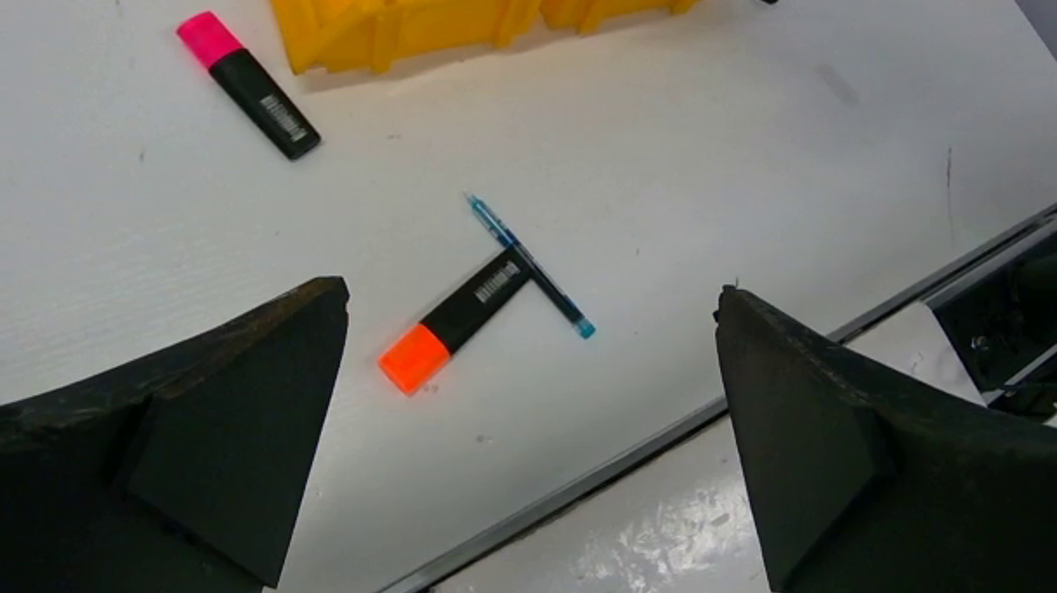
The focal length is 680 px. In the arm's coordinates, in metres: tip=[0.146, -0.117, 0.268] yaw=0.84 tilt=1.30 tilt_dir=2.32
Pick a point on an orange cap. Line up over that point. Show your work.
Orange cap: pixel (419, 354)
Spot straight below the gripper: (395, 424)
Gap right in the image ≈ 0.008 m
Gap up in the image ≈ 0.036 m
Image right, in the arm's axes = (cos(yaw), sin(yaw)) = (cos(0.84), sin(0.84)) = (0.667, 0.745)
Image up, in the arm's axes = (-sin(yaw), cos(yaw)) = (-0.745, 0.667)
Move = gap right × image right + gap up × image up = 0.008 × (0.667, 0.745) + 0.036 × (-0.745, 0.667) = (-0.021, 0.030) m
Target = tip + move = (0.146, -0.117) + (-0.021, 0.030) = (0.125, -0.087) m
Length of the move = √((-0.021)² + 0.030²) = 0.037 m
Lined up already (within 0.02 m)? 0.037 ≥ 0.02, so no
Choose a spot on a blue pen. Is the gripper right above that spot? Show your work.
Blue pen: pixel (495, 224)
Spot straight below the gripper: (395, 424)
Gap right in the image ≈ 0.050 m
Gap up in the image ≈ 0.124 m
Image right, in the arm's axes = (cos(yaw), sin(yaw)) = (cos(0.84), sin(0.84)) = (0.667, 0.745)
Image up, in the arm's axes = (-sin(yaw), cos(yaw)) = (-0.745, 0.667)
Move = gap right × image right + gap up × image up = 0.050 × (0.667, 0.745) + 0.124 × (-0.745, 0.667) = (-0.059, 0.120) m
Target = tip + move = (0.146, -0.117) + (-0.059, 0.120) = (0.087, 0.003) m
Length of the move = √((-0.059)² + 0.120²) = 0.134 m
Lined up (within 0.02 m)? 0.134 ≥ 0.02, so no
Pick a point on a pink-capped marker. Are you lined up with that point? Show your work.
Pink-capped marker: pixel (245, 80)
Spot straight below the gripper: (395, 424)
Gap right in the image ≈ -0.109 m
Gap up in the image ≈ 0.191 m
Image right, in the arm's axes = (cos(yaw), sin(yaw)) = (cos(0.84), sin(0.84)) = (0.667, 0.745)
Image up, in the arm's axes = (-sin(yaw), cos(yaw)) = (-0.745, 0.667)
Move = gap right × image right + gap up × image up = -0.109 × (0.667, 0.745) + 0.191 × (-0.745, 0.667) = (-0.215, 0.046) m
Target = tip + move = (0.146, -0.117) + (-0.215, 0.046) = (-0.069, -0.071) m
Length of the move = √((-0.215)² + 0.046²) = 0.220 m
Lined up (within 0.02 m)? 0.220 ≥ 0.02, so no
